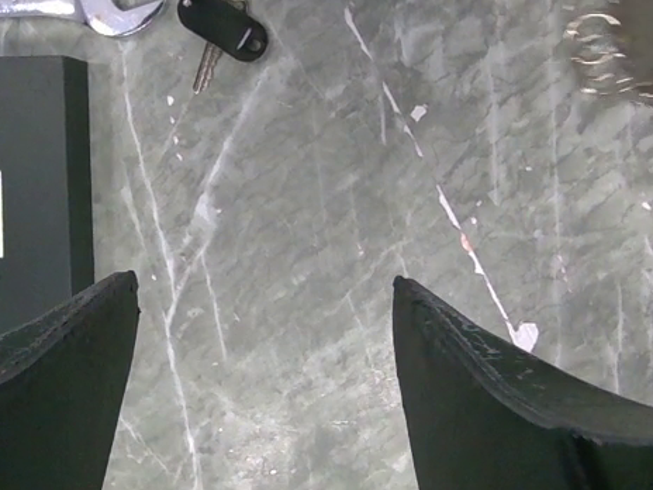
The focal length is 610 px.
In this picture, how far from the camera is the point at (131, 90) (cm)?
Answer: ~31 centimetres
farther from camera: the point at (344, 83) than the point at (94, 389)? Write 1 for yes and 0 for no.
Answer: 1
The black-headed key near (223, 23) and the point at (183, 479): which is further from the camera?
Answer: The point at (183, 479)
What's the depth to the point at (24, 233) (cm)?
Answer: ~30 centimetres
